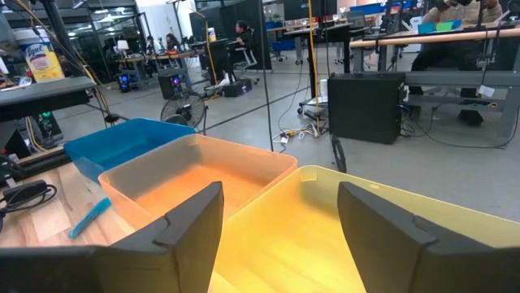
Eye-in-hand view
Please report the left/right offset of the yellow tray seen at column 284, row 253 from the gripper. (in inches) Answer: Right: 0.8 in
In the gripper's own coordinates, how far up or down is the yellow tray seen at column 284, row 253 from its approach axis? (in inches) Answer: Down: 6.3 in
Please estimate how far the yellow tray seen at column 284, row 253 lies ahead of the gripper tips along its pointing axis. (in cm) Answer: About 14.1 cm
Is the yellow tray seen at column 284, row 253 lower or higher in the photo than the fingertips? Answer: Lower
